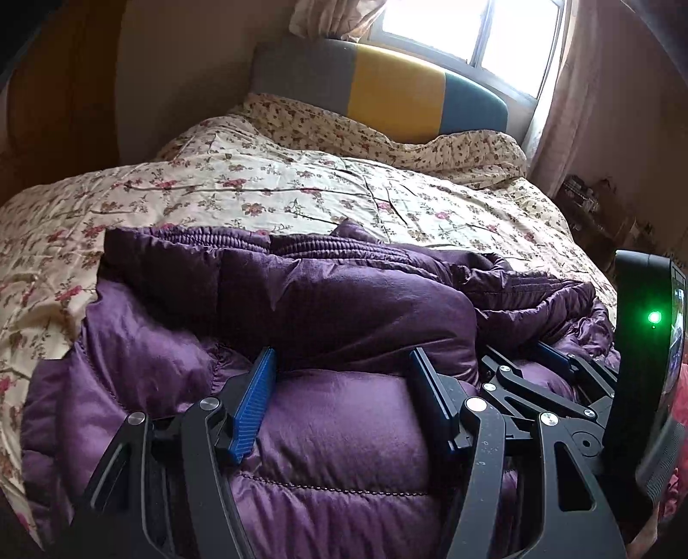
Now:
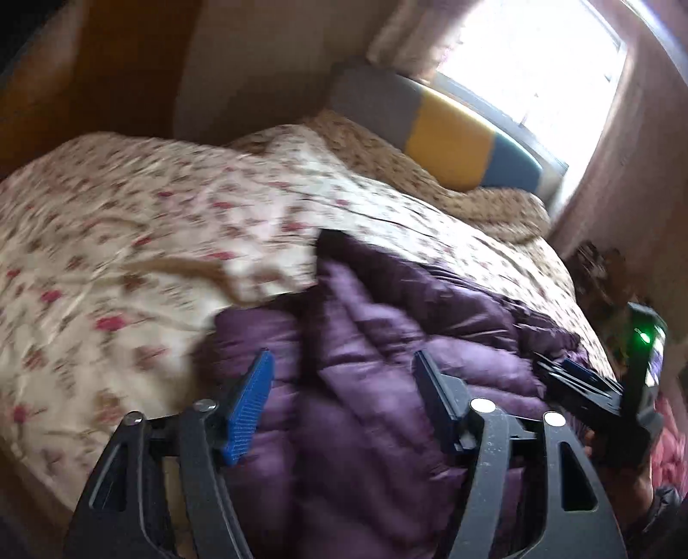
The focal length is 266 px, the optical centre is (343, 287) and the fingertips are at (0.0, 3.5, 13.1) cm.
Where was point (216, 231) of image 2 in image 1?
[78, 264]
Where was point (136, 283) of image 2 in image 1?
[18, 340]
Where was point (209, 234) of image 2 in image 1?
[73, 269]
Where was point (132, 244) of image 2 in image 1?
[22, 300]
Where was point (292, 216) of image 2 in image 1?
[164, 218]
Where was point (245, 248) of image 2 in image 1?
[92, 276]
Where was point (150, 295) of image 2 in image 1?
[24, 351]
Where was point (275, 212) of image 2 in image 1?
[147, 219]
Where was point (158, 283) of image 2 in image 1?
[28, 337]
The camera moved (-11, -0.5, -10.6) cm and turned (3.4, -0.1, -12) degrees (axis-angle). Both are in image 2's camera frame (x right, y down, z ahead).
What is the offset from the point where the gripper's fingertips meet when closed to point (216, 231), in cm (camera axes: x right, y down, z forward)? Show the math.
Match in image 1: (78, 264)
Lens distortion: too large to triangulate
Depth by eye ≈ 27.4 cm
Right of the camera ≈ -14.5 cm
Down from the camera ≈ -6.3 cm
Offset = (right, down, depth) − fingertips = (-14.5, -6.3, 27.4) − (0.0, 3.5, 13.1) = (-14.5, -9.8, 14.3) cm
If I closed now, would that point be between the fingertips? no
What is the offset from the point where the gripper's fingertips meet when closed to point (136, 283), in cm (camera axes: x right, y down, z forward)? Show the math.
Match in image 1: (18, 340)
Lens distortion: too large to triangulate
Depth by eye ≈ 19.5 cm
Right of the camera ≈ -19.6 cm
Down from the camera ≈ -0.4 cm
Offset = (right, down, depth) − fingertips = (-19.6, -0.4, 19.5) − (0.0, 3.5, 13.1) = (-19.6, -3.9, 6.4) cm
If I closed now, would that point be between the fingertips? no
